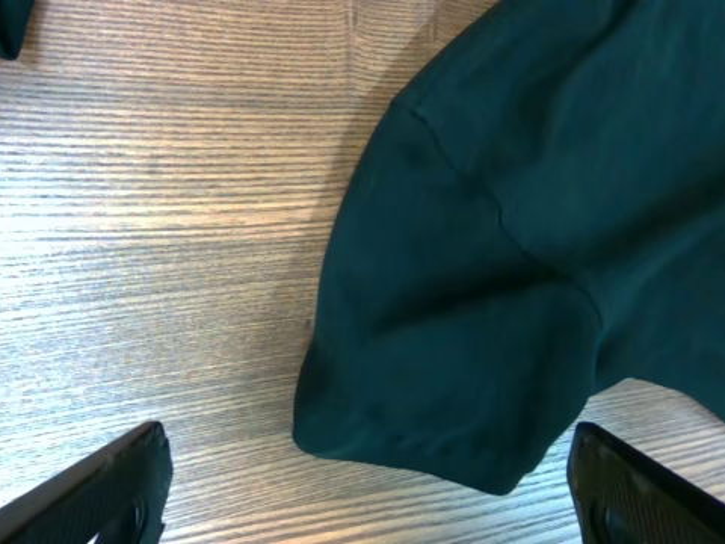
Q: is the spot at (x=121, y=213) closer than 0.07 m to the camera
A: no
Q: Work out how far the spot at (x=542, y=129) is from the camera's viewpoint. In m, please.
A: 0.226 m
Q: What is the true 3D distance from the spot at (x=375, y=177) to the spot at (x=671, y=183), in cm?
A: 16.8 cm
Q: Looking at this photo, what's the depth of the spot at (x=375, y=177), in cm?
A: 20.6 cm
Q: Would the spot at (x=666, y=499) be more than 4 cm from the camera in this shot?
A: yes
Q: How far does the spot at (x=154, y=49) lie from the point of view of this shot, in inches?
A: 7.0 in
